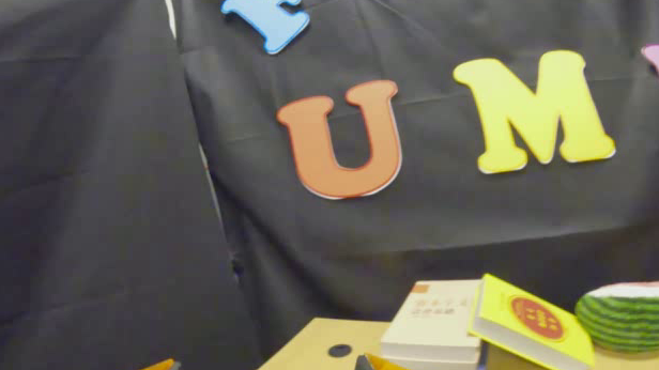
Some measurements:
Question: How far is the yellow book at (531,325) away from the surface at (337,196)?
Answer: Approximately 23.7 inches.

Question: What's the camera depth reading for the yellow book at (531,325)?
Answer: Approximately 18.9 inches.

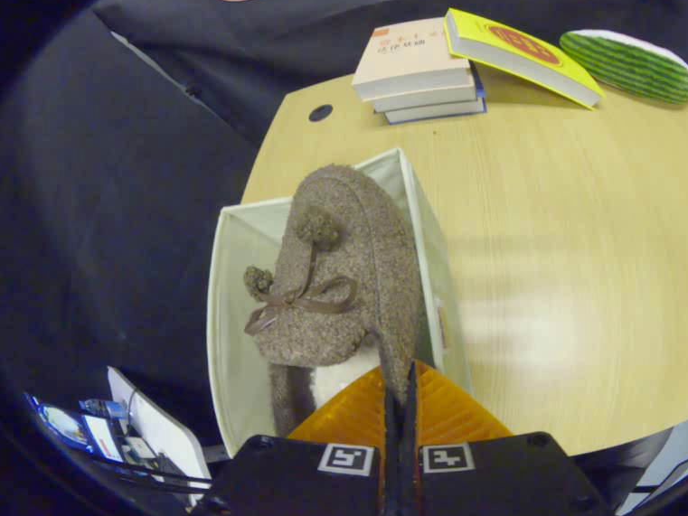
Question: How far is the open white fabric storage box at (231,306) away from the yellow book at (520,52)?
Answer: Approximately 19.9 inches.

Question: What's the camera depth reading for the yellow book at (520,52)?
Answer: Approximately 10.1 inches.

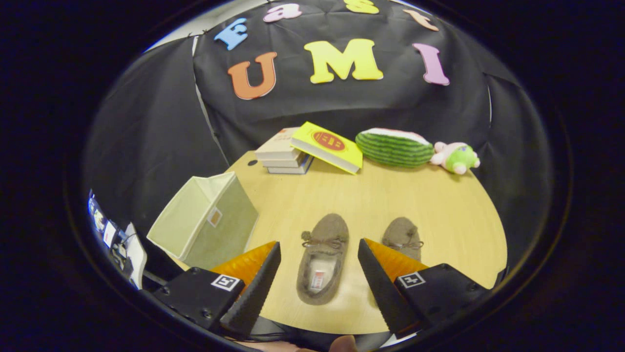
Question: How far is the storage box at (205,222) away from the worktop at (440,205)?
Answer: Approximately 22.9 inches.

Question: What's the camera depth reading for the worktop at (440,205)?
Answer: Approximately 14.3 inches.

